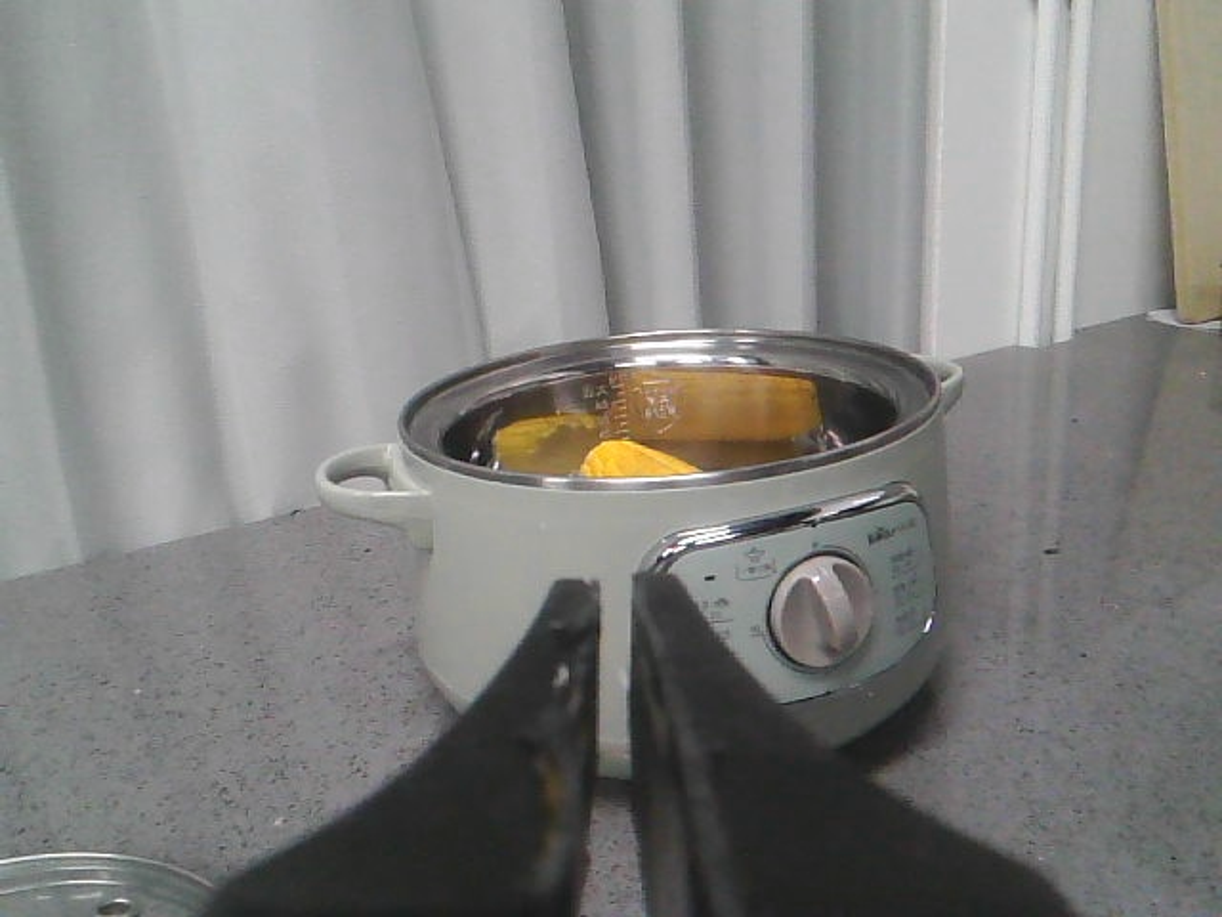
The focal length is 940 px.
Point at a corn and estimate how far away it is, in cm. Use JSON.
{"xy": [617, 457], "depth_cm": 50.3}
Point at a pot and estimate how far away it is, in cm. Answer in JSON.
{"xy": [799, 514], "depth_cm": 32.8}
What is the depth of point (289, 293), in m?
0.668
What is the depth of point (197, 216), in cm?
65.1
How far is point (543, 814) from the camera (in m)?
0.064
